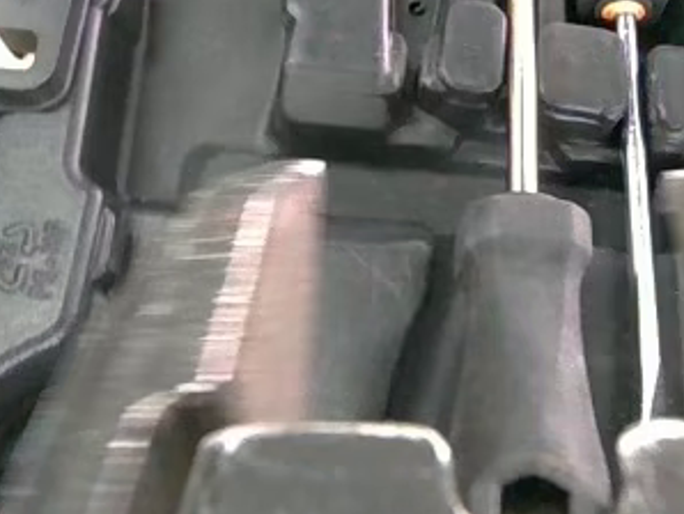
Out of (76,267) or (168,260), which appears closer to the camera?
(168,260)

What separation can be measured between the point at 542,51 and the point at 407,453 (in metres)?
0.120

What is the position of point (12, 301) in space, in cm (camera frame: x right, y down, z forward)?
(-5.3, 0.7, 15.3)

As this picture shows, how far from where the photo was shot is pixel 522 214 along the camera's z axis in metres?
0.156

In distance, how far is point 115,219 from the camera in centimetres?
16.1

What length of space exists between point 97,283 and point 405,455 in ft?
0.332

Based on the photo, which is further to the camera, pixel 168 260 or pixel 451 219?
pixel 451 219

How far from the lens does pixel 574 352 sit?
136 millimetres

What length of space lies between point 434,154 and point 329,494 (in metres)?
0.113

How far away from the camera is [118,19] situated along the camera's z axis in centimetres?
17.4

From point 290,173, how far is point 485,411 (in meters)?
0.042

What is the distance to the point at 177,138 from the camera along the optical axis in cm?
18.0

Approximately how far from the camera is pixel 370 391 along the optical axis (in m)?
0.152

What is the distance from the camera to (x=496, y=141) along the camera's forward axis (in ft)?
0.565

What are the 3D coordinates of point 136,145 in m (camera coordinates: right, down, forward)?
(-0.039, -0.022, 0.179)

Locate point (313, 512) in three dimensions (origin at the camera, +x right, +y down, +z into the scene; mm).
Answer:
(-2, 18, 66)

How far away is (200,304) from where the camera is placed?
77mm

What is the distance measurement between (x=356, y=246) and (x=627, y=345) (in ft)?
0.166

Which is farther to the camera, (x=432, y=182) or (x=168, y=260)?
(x=432, y=182)

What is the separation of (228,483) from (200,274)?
2.1 cm

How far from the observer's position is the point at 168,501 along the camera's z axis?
0.257 ft
